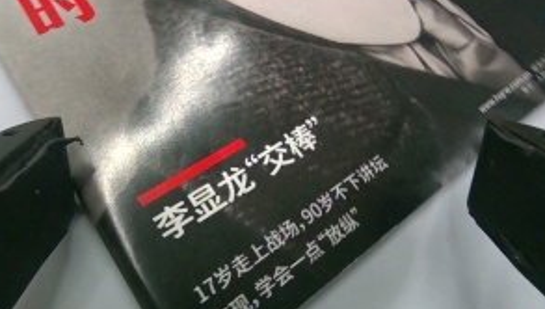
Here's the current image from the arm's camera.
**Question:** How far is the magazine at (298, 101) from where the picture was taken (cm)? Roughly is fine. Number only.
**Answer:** 12

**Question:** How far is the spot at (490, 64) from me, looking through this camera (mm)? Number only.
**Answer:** 147

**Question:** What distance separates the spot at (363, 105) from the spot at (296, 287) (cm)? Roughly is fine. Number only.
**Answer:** 6

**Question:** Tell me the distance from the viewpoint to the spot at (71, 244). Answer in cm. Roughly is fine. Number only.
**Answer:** 10

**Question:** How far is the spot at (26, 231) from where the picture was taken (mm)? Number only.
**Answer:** 67

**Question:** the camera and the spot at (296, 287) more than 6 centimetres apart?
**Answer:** Yes

